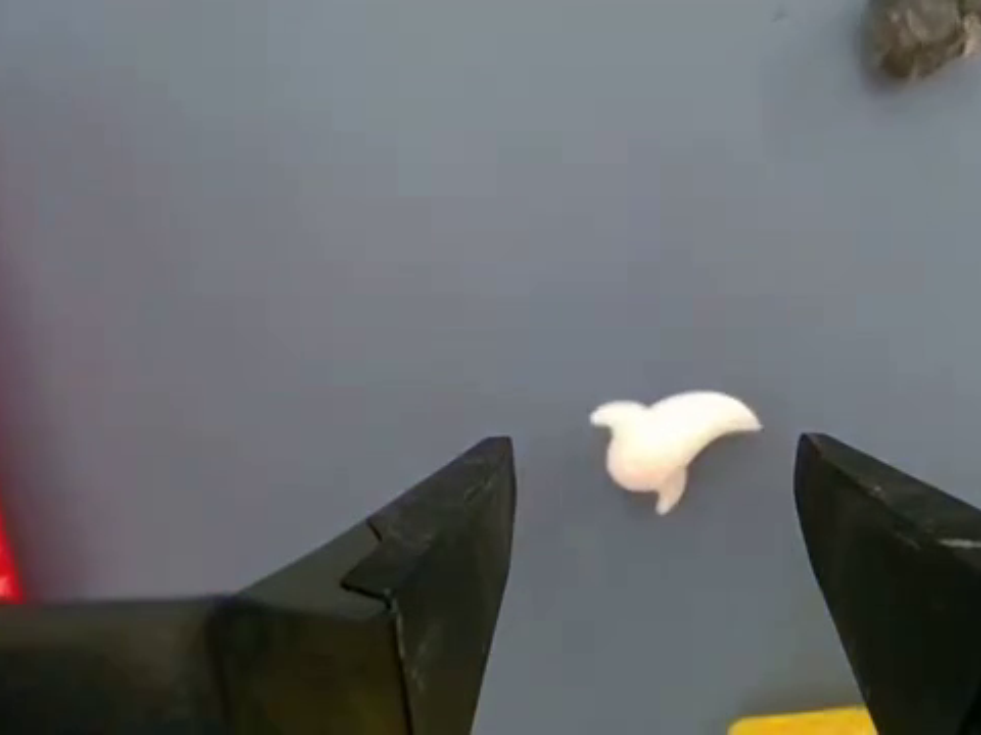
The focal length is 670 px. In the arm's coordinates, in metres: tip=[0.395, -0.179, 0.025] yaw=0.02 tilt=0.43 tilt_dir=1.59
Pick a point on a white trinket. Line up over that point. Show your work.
White trinket: pixel (671, 442)
Going straight down, the gripper lands at: (642, 463)
Error right in the picture ~ 0.006 m
Error up in the picture ~ 0.004 m
Picture right, in the arm's axes = (cos(yaw), sin(yaw)) = (cos(0.02), sin(0.02)) = (1.000, 0.020)
Picture up, in the arm's axes = (-sin(yaw), cos(yaw)) = (-0.020, 1.000)
Move = error right * picture right + error up * picture up = 0.006 * (1.000, 0.020) + 0.004 * (-0.020, 1.000) = (0.006, 0.004) m
New position = tip + move = (0.395, -0.179) + (0.006, 0.004) = (0.401, -0.175) m
Distance to move = sqrt(0.006**2 + 0.004**2) = 0.007 m
Lined up before moving (within 0.02 m)? 0.007 < 0.02, so yes
